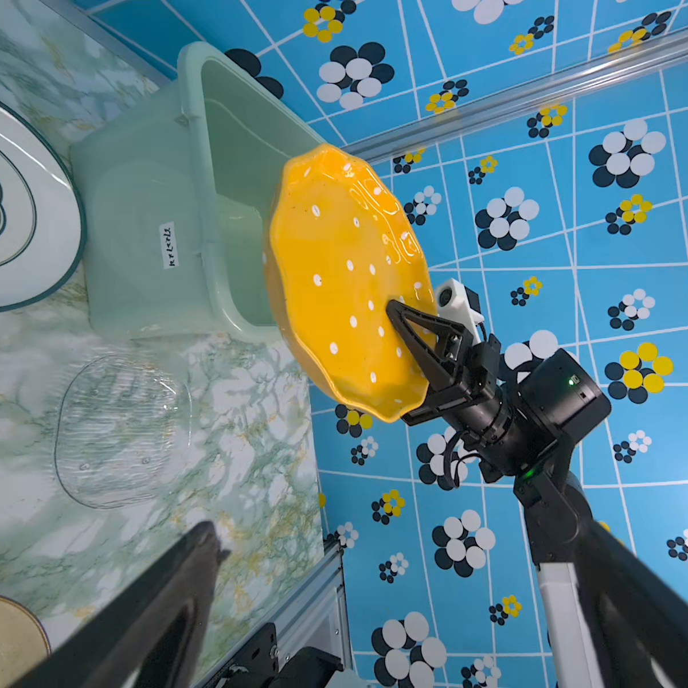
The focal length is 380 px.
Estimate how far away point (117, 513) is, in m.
0.391
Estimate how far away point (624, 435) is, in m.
0.621
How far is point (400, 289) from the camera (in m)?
0.347
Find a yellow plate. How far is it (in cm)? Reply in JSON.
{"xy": [338, 268], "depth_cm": 29.0}
